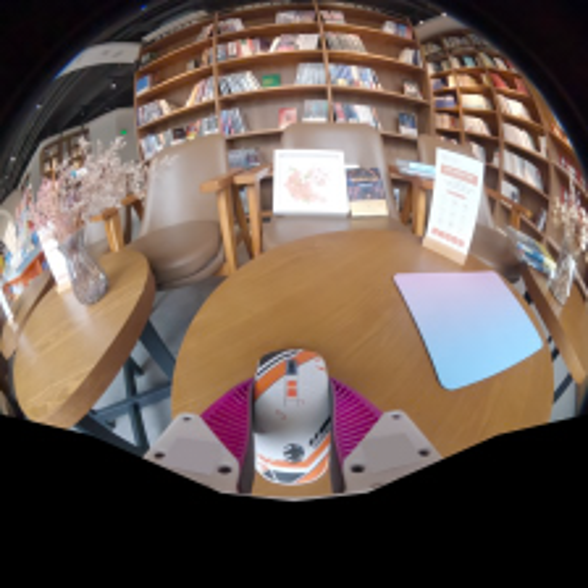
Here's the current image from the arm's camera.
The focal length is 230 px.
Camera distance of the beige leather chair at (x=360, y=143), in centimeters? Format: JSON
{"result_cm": 80.2}
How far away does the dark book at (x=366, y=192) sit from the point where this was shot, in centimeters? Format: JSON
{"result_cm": 80.5}
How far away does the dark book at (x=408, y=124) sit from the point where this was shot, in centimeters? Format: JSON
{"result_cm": 134.6}
